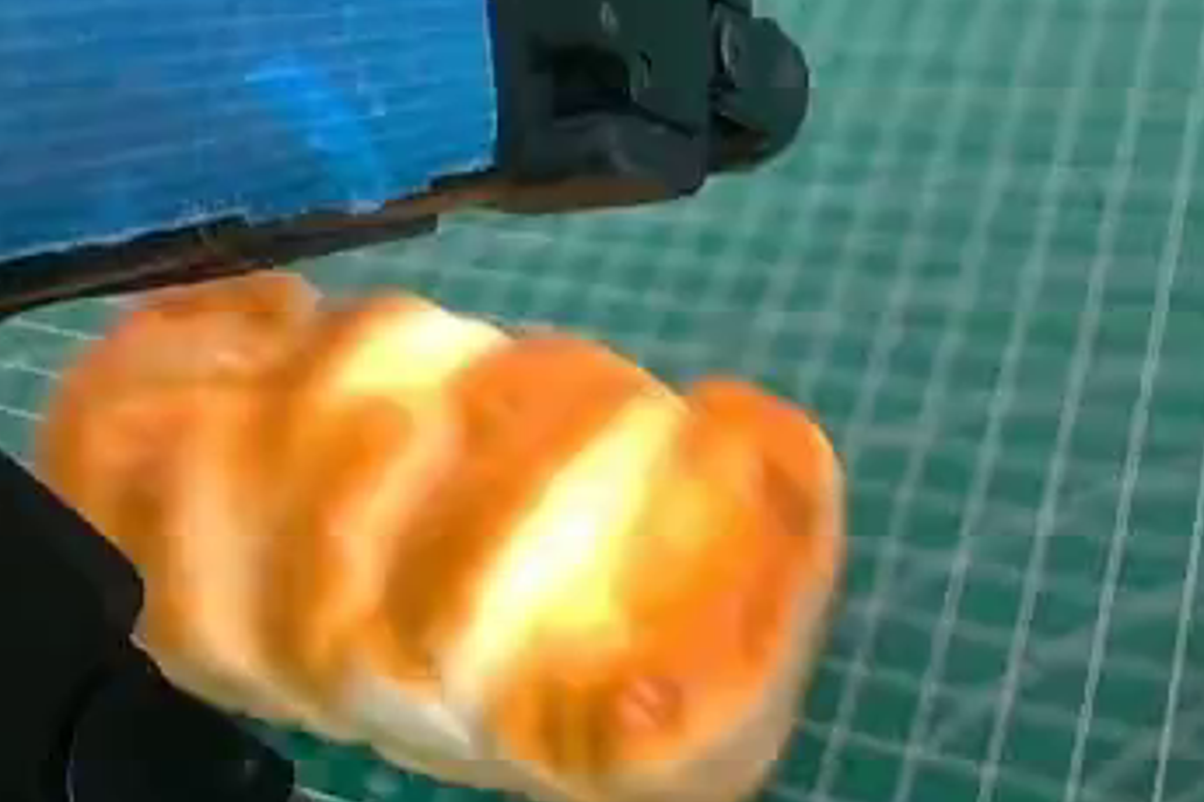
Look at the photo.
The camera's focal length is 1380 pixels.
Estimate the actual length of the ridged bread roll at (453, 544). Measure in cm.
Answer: about 10.7 cm
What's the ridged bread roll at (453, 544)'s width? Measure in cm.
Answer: about 5.6 cm
